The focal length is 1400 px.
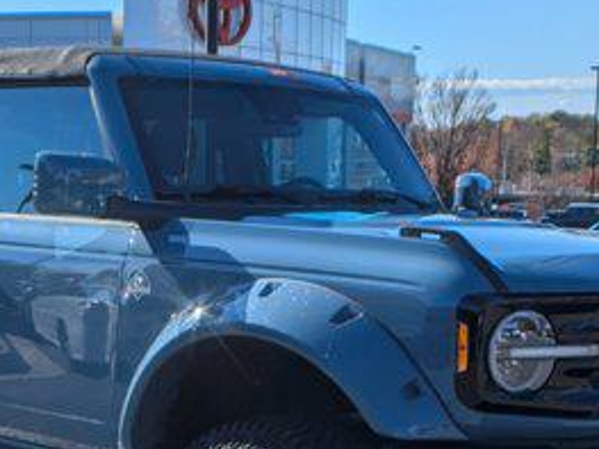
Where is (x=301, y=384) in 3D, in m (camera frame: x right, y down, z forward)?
(0.01, 0.51, 4.45)

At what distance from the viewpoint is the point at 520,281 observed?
3.91 metres

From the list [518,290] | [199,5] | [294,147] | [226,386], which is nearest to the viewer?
[518,290]

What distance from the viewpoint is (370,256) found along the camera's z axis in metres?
4.09

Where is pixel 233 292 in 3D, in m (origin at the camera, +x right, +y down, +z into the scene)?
(-0.20, 0.21, 4.32)

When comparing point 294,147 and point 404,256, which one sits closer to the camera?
point 404,256

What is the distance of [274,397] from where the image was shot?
14.9 ft

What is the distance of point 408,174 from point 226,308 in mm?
1765

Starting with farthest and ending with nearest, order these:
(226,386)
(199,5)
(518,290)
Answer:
1. (199,5)
2. (226,386)
3. (518,290)

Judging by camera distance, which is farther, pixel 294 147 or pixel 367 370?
pixel 294 147

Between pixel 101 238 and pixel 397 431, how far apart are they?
55.5 inches

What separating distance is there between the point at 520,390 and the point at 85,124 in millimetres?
2014

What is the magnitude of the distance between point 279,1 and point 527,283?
35.5m

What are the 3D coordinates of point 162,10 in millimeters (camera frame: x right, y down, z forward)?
(-3129, -4867, 32456)

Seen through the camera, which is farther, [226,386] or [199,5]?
[199,5]

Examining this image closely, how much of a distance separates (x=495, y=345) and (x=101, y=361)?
4.85 feet

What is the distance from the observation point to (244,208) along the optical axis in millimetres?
5025

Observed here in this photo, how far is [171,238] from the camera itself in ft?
15.1

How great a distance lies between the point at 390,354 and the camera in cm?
393

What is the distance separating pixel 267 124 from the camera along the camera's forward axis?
5437 mm

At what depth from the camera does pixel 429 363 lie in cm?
387

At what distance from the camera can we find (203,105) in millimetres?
5277

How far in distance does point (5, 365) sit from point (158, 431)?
30.0 inches
